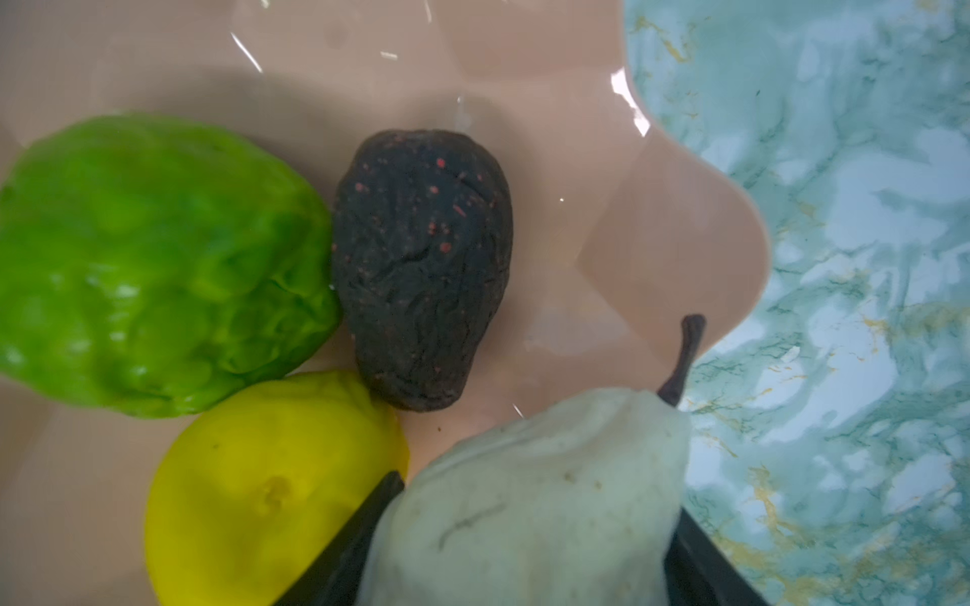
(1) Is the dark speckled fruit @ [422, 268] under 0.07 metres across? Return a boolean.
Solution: True
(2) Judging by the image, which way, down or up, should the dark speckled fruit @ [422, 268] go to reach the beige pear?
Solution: Down
